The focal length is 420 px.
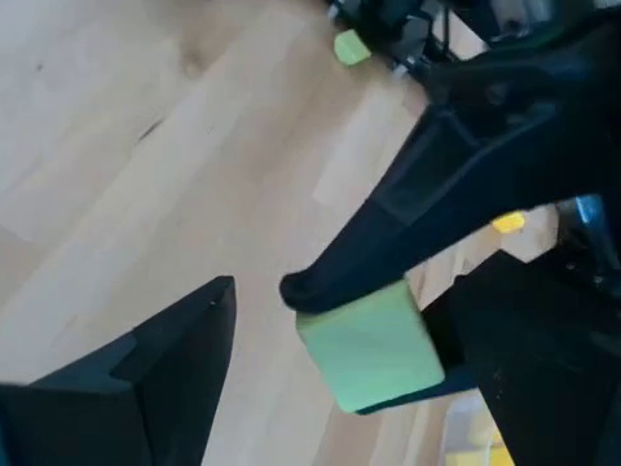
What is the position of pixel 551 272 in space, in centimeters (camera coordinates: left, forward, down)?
(-7.7, 13.2, 1.3)

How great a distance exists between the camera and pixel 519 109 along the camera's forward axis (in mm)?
101

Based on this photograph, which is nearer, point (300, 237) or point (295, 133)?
point (300, 237)

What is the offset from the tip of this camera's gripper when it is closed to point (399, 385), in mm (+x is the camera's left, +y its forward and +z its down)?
(-14, 4, 23)

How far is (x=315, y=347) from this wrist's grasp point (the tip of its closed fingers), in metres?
0.01

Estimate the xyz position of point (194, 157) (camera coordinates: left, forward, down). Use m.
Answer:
(0.096, 0.344, -0.063)

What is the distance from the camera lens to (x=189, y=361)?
76 millimetres

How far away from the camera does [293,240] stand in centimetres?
36.5

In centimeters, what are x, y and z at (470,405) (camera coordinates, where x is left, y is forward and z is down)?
(-14.6, 37.9, 15.8)

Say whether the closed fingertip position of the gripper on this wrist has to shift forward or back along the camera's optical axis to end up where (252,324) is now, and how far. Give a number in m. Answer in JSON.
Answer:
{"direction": "forward", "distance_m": 0.214}

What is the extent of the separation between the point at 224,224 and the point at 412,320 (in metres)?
0.25

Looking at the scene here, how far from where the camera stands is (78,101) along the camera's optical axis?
1.021 ft

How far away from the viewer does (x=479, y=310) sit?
9.1 centimetres

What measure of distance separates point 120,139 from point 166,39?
0.11 m

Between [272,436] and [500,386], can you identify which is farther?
[272,436]

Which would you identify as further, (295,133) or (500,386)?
(295,133)

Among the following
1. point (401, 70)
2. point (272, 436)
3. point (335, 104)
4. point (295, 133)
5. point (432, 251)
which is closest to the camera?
point (432, 251)

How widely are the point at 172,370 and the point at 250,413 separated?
0.843ft

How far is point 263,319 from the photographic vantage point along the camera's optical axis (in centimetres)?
32.8

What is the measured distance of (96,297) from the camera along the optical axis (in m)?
0.28

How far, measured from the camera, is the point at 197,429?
8.1cm

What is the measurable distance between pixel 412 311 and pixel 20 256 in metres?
0.26

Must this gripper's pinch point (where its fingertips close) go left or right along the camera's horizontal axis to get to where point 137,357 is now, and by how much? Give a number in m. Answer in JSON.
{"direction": "left", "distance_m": 0.037}

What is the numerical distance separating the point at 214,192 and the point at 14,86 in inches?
6.24

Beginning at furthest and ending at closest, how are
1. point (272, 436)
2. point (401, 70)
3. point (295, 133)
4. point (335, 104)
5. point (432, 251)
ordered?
point (401, 70)
point (335, 104)
point (295, 133)
point (272, 436)
point (432, 251)

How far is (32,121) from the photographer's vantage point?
29.1 centimetres

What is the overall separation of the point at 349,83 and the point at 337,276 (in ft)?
1.33
